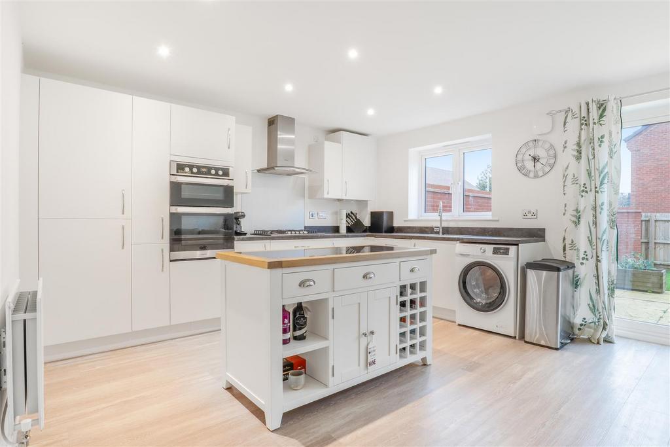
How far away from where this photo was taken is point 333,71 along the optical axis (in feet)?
10.0

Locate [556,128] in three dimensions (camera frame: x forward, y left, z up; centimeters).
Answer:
(365, -229, 98)

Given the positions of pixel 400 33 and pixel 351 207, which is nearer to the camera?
pixel 400 33

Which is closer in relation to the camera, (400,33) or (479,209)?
(400,33)

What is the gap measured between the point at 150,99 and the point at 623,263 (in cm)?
491

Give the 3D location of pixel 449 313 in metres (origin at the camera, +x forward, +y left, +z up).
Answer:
(3.90, -1.27, -1.00)

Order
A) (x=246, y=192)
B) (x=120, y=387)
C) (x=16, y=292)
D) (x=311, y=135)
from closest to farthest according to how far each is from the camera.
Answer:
(x=16, y=292)
(x=120, y=387)
(x=246, y=192)
(x=311, y=135)

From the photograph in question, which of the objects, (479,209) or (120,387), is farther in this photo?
(479,209)

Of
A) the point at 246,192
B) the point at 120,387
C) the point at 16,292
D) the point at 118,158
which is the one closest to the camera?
the point at 16,292

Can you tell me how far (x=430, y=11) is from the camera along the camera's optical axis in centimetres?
218

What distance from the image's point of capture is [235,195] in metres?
4.13

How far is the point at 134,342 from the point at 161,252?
803 mm

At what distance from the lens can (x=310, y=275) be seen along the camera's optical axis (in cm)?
191

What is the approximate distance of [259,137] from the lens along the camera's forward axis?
4410 mm

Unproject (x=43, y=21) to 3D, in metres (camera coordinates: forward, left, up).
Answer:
(2.28, 1.89, 1.31)

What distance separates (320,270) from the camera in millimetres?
1949

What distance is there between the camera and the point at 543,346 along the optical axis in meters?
3.08

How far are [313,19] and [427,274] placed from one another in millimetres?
1897

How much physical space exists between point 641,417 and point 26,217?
13.5 feet

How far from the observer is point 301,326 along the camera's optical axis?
2016 millimetres

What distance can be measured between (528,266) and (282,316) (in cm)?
249

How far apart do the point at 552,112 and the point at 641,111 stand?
713mm

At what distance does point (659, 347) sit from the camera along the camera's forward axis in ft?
9.89
